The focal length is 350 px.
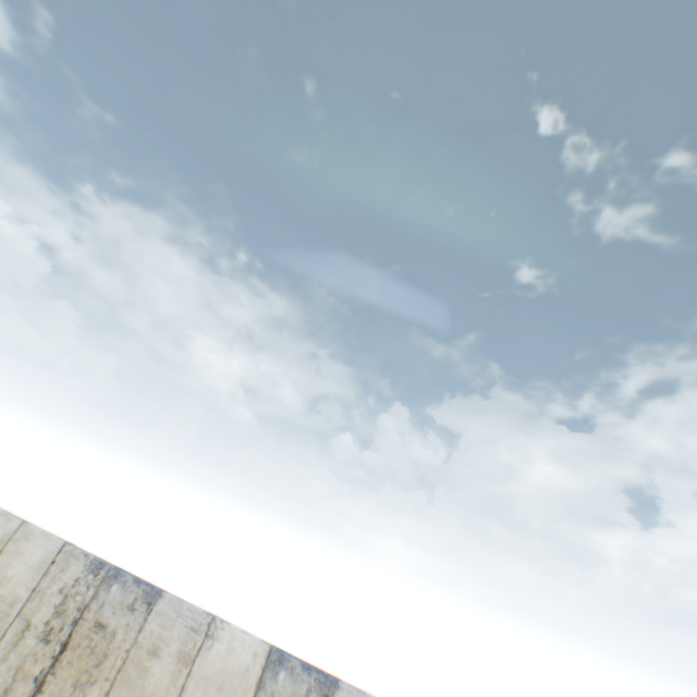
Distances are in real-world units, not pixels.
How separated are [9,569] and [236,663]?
5247 millimetres

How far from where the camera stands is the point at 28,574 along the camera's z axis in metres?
7.13

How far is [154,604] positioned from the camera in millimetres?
6719

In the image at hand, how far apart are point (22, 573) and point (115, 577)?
2030mm

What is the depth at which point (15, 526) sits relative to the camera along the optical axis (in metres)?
7.64

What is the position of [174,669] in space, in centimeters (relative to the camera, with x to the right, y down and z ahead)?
(-309, 570, 619)

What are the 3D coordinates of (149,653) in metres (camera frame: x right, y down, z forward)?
(-3.61, 5.55, 6.33)

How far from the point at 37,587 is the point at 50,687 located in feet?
5.76

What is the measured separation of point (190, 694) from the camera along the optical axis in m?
6.00

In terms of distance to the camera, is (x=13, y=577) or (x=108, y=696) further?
(x=13, y=577)

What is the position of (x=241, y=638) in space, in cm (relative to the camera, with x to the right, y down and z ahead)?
(-196, 530, 636)

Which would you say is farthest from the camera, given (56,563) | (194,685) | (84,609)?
(56,563)

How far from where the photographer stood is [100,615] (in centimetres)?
668

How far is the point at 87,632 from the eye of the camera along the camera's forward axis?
258 inches

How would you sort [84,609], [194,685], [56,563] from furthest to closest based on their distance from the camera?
[56,563] → [84,609] → [194,685]

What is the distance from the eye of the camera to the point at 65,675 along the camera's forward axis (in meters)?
6.24

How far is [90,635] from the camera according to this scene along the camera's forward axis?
6531 mm

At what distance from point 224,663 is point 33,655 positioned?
11.9 ft

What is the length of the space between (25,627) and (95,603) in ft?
4.24

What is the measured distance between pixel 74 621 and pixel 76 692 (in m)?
1.09

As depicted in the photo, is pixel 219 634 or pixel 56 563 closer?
pixel 219 634

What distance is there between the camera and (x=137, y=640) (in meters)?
6.44
